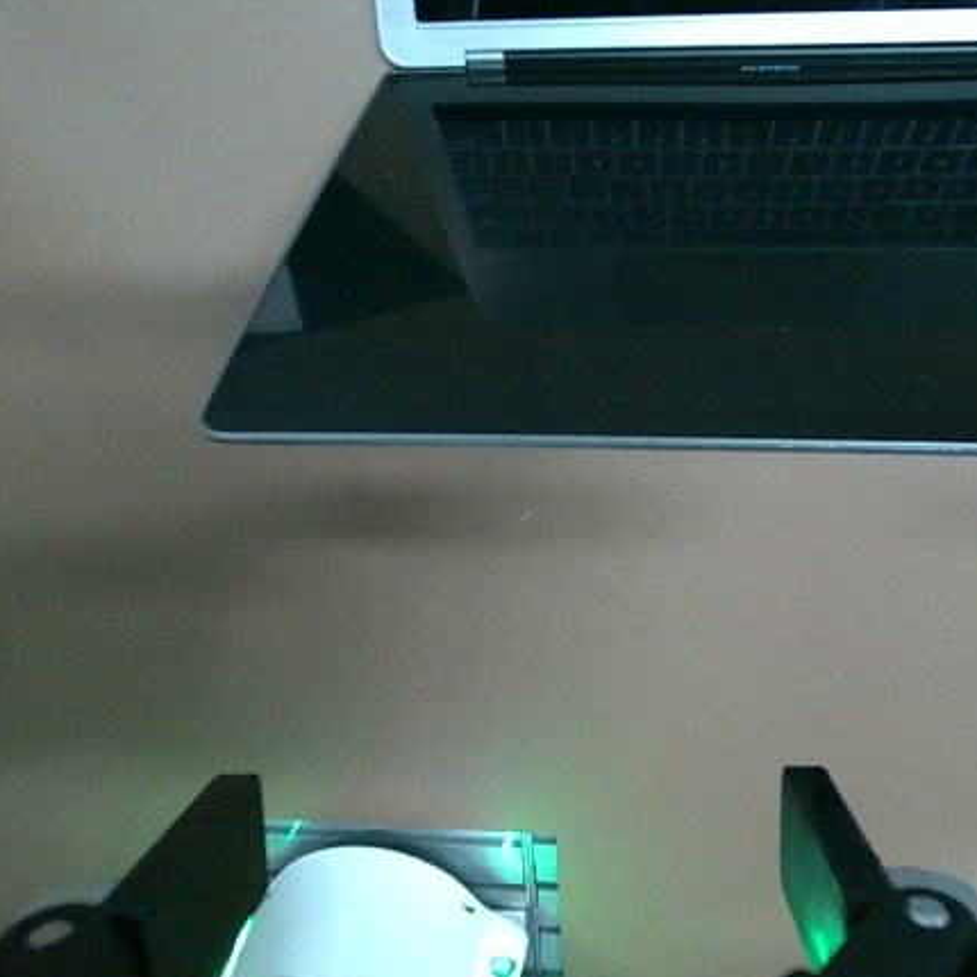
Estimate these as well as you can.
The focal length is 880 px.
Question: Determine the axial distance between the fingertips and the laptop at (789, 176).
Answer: ~136 mm.

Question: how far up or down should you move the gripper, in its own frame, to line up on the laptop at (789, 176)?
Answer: Up 143 mm.

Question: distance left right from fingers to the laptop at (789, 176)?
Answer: Right 78 mm.

